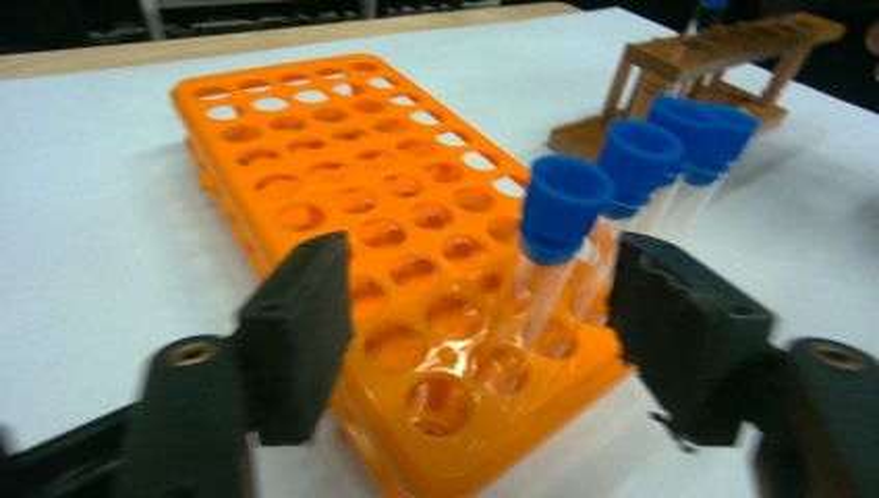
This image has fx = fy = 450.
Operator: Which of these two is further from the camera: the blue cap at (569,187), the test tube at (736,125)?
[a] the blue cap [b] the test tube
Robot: [b] the test tube
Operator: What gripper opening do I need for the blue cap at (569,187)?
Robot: 1.4 cm
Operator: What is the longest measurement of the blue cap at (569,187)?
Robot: 2.2 cm
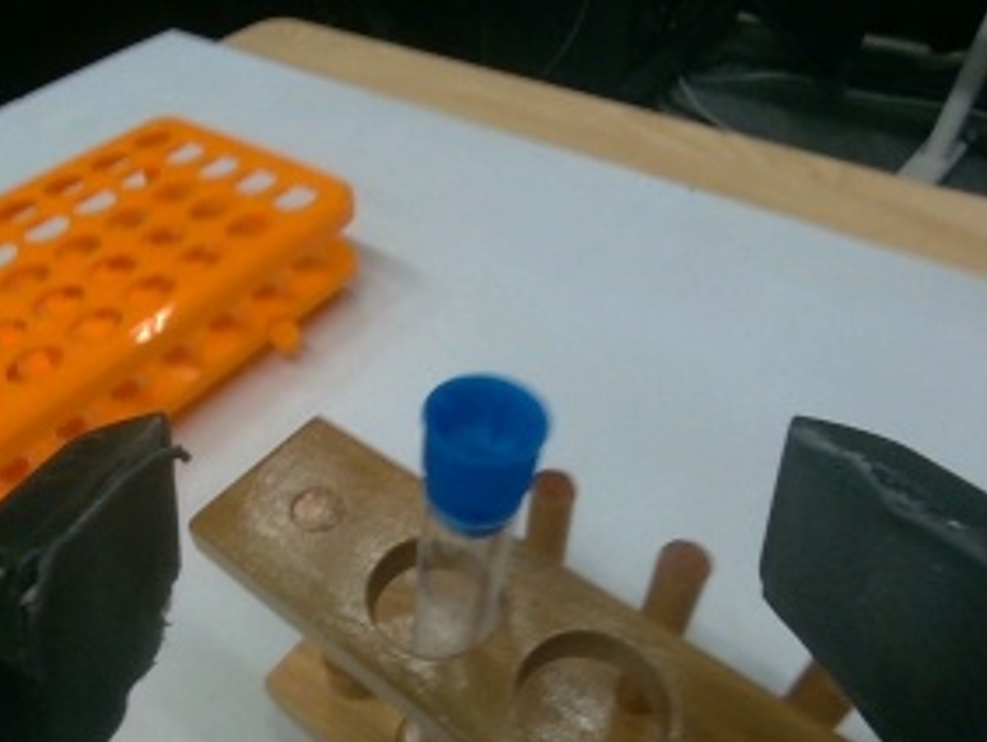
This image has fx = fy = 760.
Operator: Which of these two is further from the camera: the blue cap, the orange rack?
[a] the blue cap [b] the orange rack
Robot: [b] the orange rack
